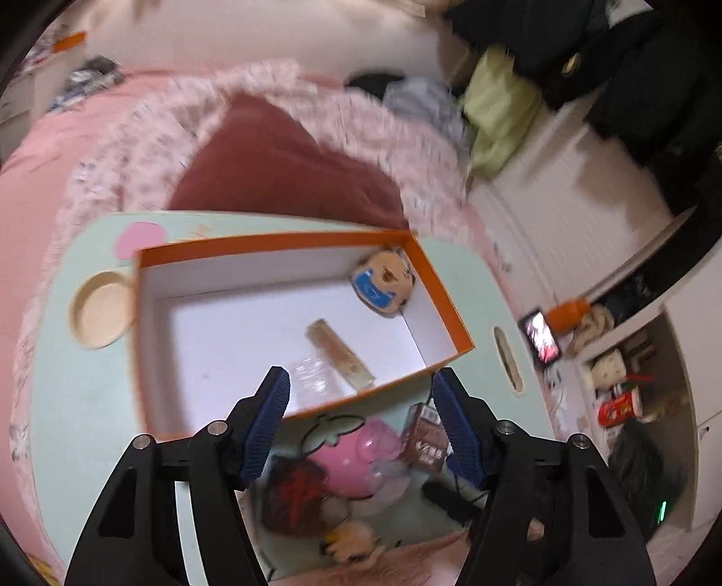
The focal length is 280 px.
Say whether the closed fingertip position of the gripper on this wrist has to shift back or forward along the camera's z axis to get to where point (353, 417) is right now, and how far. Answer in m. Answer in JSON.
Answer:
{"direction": "forward", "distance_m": 0.086}

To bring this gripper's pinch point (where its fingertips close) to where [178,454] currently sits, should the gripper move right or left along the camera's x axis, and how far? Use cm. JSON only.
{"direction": "left", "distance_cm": 5.4}

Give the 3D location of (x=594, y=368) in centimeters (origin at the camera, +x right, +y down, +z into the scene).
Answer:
(65.6, 18.2, 55.4)

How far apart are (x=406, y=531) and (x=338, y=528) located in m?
0.068

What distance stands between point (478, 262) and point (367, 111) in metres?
0.709

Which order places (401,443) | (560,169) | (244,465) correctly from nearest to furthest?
(244,465)
(401,443)
(560,169)

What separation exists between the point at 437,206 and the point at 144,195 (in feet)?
2.221

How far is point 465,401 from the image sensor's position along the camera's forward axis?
85 millimetres

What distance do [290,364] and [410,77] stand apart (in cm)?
134.9

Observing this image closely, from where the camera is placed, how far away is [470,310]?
350 millimetres

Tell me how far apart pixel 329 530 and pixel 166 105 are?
2.707ft

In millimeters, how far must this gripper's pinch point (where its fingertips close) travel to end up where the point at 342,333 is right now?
126

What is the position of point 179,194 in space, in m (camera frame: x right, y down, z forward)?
(-0.216, -0.130, 0.265)

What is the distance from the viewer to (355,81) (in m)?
0.922

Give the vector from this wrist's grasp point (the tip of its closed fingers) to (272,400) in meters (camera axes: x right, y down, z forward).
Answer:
(-0.030, 0.000, -0.040)

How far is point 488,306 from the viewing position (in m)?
0.372

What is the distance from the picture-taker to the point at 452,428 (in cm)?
8.7

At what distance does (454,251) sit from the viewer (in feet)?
1.331

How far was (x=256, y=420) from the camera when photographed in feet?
0.253

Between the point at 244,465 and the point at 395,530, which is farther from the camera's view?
the point at 395,530

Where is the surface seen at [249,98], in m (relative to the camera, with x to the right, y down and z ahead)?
(-0.182, -0.339, 0.340)

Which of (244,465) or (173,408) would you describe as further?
(173,408)

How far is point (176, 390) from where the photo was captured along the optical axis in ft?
0.555

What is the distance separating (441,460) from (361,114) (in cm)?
94.3

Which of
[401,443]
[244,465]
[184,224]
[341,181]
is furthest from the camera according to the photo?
[341,181]

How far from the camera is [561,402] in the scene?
582 mm

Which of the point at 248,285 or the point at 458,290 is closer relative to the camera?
the point at 248,285
